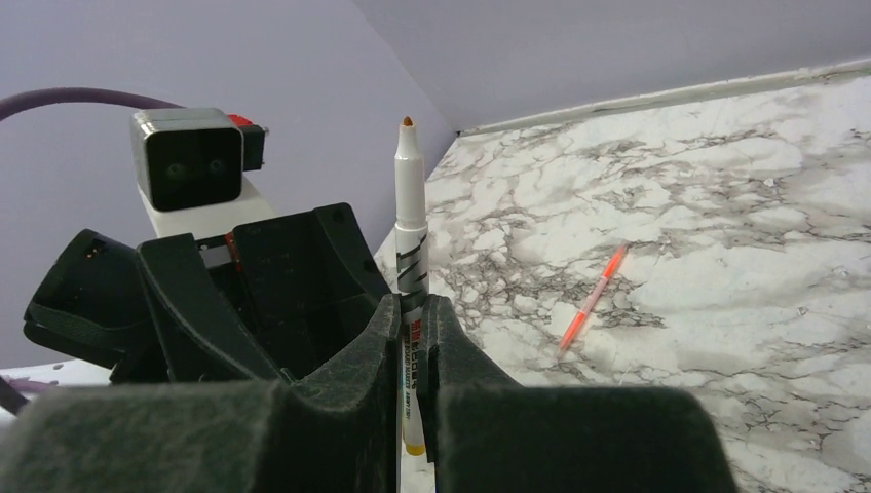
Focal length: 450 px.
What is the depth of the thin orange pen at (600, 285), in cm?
51.7
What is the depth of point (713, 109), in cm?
55.2
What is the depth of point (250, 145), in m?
0.22
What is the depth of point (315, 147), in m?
0.80
